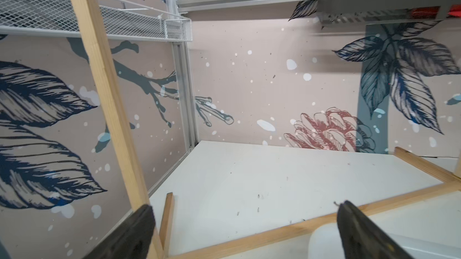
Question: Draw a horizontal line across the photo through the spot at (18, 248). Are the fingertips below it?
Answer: no

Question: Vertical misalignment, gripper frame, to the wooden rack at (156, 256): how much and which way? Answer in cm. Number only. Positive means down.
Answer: 18.7

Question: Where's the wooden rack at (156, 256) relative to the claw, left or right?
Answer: left

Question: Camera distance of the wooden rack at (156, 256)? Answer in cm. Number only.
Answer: 24.4

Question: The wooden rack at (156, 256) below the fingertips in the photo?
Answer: yes

